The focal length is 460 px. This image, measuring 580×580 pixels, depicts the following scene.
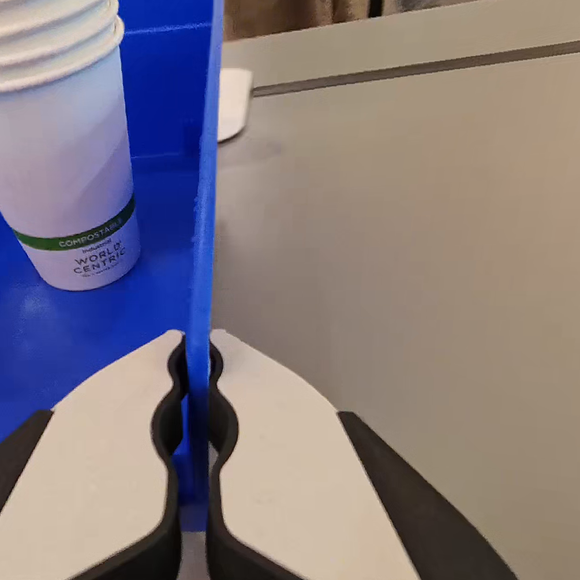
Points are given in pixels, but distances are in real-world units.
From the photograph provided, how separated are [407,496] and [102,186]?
19.4 centimetres

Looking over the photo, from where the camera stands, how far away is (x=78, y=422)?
0.267 ft

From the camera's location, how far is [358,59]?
0.542 metres

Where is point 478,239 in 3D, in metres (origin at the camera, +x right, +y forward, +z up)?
(0.104, 0.309, 0.025)

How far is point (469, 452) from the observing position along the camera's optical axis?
0.661 feet

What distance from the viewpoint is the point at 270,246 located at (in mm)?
315

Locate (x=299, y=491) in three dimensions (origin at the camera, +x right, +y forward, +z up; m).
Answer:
(0.001, 0.075, -0.034)

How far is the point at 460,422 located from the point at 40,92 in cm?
21.6

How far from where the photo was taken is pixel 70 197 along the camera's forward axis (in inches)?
8.13

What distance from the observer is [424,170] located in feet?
1.221

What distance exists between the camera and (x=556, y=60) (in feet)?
1.596

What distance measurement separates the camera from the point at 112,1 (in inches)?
7.51

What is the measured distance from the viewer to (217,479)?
0.074m

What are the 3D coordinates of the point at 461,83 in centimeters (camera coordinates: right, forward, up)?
(13.6, 47.1, 16.7)
